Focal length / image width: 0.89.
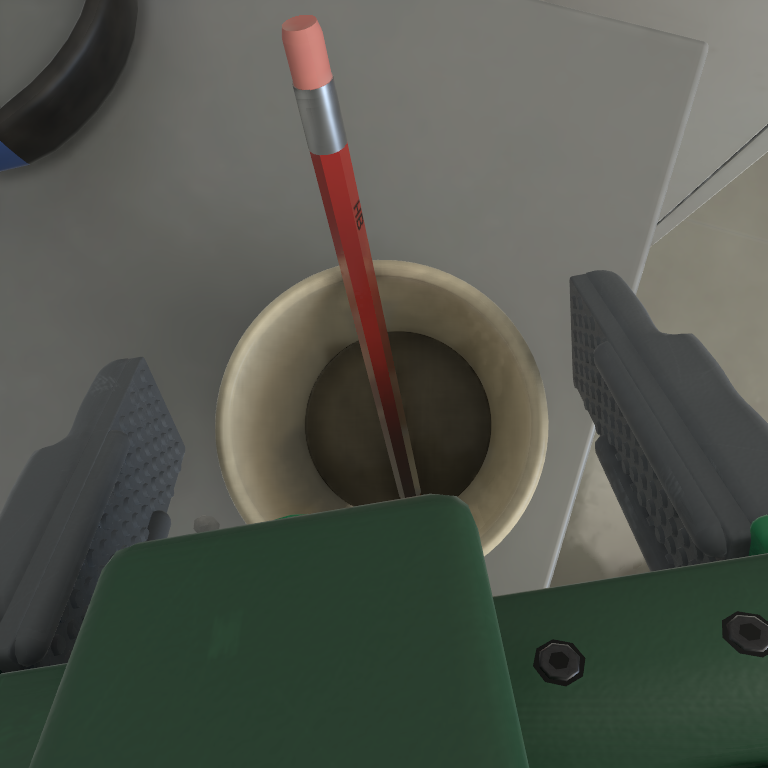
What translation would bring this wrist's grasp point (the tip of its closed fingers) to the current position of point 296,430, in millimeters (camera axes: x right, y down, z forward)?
(-26, 20, 81)

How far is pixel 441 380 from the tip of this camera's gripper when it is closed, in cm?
9.7

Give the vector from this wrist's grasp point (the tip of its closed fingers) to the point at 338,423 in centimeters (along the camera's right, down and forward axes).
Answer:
(-1.2, 1.8, 9.5)

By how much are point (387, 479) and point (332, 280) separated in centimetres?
10.4

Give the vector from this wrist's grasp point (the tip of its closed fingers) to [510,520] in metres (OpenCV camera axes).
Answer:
(0.034, 0.035, 0.002)

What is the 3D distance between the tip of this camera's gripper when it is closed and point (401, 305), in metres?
0.050

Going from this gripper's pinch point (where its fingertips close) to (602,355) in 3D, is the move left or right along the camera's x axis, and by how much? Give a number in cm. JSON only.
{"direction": "right", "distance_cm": 4.4}

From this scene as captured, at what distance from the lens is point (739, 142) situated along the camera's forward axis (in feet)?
1.754

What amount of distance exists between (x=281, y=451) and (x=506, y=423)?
7.0 cm

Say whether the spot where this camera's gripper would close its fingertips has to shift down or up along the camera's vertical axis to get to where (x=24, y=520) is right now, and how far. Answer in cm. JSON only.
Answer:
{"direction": "down", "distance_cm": 2.6}

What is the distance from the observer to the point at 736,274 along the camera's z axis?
1.183 metres

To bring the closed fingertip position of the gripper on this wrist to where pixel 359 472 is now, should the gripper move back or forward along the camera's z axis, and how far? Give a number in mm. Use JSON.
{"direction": "forward", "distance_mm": 94}

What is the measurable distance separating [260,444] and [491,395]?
0.084 metres

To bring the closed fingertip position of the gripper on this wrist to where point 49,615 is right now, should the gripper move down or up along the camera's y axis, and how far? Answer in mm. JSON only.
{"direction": "down", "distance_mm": 37}

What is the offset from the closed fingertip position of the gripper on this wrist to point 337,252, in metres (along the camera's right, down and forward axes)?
(-0.006, -0.026, -0.004)

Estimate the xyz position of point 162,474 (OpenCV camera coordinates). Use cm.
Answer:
(-4.8, 2.0, 15.0)

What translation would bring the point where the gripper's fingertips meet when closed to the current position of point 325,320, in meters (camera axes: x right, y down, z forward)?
(-0.013, -0.015, 0.042)

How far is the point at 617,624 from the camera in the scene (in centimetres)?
6.7

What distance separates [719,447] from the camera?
0.097 metres

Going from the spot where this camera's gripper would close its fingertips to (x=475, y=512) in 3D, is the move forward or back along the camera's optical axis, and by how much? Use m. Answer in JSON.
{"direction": "forward", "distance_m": 0.036}
